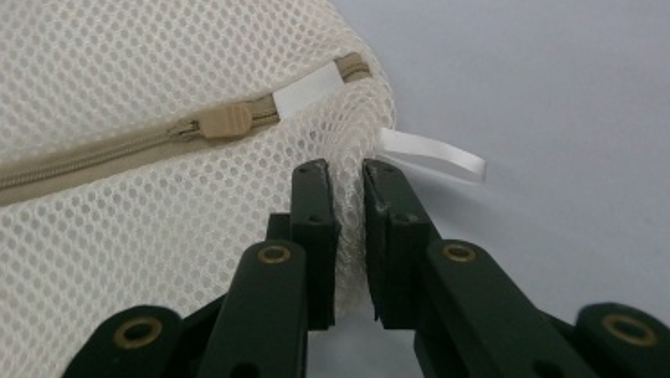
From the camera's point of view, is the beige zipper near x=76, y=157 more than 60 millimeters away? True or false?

True

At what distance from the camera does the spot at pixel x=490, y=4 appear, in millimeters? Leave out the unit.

153

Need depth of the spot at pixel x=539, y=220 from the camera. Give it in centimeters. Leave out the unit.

12.1

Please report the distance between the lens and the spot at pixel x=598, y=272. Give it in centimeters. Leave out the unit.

11.5

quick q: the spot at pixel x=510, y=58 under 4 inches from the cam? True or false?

False

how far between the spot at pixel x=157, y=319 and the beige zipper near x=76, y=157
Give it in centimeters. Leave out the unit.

9.3

